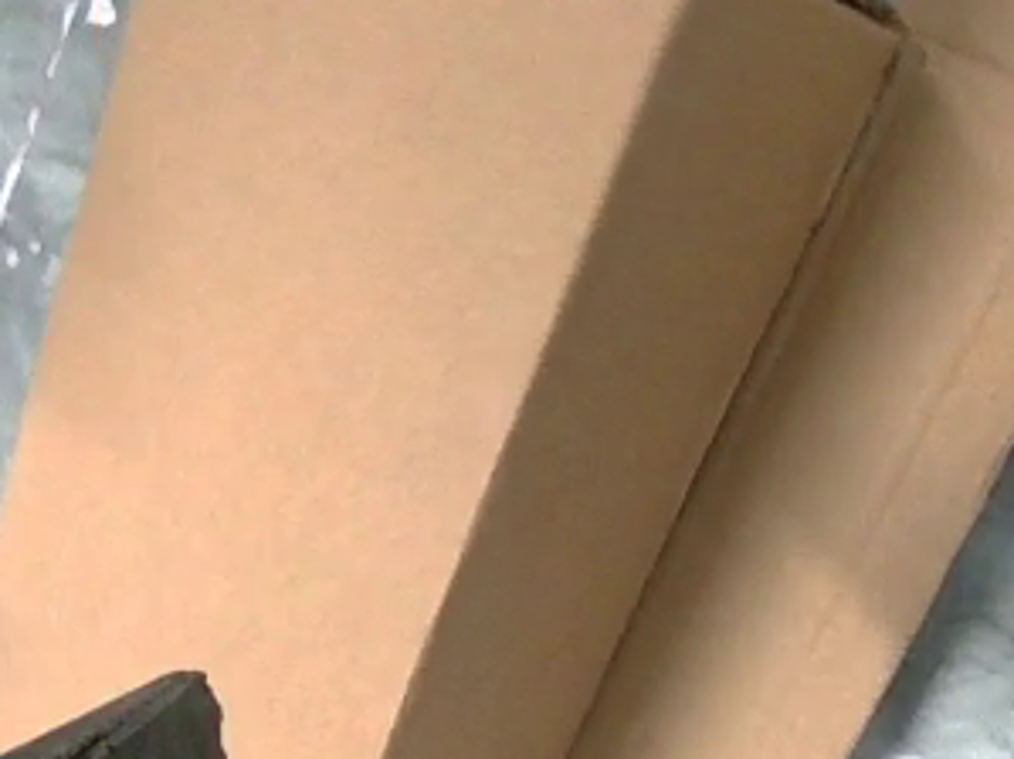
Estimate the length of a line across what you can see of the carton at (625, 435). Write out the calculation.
Physical size: about 14.4 cm
Edge pixels: (63, 287), (968, 526)
Size in the image = sqrt((968 - 63)^2 + (526 - 287)^2) = 936 px
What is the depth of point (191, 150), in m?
0.193
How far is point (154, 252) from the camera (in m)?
0.200
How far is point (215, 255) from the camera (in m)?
0.193
